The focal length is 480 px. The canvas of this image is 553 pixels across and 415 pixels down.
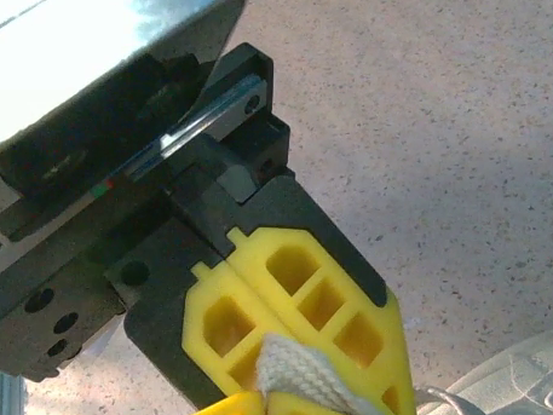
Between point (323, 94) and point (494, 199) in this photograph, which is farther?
point (323, 94)

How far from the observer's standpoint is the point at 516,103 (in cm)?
34.1

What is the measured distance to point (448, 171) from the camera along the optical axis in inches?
12.96

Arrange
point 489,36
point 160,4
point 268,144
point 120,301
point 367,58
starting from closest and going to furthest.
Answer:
point 160,4
point 120,301
point 268,144
point 489,36
point 367,58

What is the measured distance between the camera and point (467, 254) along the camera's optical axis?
288 millimetres

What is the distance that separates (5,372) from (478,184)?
0.292 m

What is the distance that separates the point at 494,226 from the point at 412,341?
8.8cm

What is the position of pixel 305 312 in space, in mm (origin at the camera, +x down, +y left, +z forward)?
(24, -7, 106)

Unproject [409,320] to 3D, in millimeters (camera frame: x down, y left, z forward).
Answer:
(67, -79, 278)

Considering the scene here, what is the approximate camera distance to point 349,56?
44.3 cm

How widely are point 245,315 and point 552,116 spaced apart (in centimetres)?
30.5

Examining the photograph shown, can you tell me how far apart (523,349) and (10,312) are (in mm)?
207

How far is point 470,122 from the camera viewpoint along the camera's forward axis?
34.6 cm

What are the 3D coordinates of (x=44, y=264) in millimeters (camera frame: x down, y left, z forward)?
(12, 50, 99)

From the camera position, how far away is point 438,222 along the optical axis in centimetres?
30.9

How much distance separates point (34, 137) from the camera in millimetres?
61

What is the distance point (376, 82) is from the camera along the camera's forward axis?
0.408 metres

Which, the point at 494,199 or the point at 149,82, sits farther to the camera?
the point at 494,199

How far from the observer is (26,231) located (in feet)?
0.289

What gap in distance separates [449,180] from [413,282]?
0.259 ft

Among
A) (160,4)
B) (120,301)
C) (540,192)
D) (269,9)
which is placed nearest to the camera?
(160,4)

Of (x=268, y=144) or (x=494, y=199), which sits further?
(x=494, y=199)

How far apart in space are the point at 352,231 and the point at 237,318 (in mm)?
235
